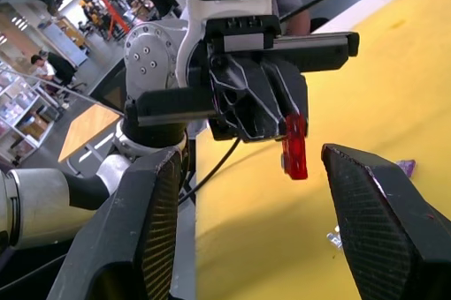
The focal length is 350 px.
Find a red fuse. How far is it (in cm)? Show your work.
Pixel: (293, 123)
Endpoints: (293, 115), (295, 179)
Apparent span = sqrt((295 - 293)**2 + (179 - 115)**2) = 64 px
True span ~ 1.9 cm
Distance = focal length * true span / apparent span = 350 * 1.9 / 64 = 10.4 cm
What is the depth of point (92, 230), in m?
0.064
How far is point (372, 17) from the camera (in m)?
0.562
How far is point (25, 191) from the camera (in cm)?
28.2
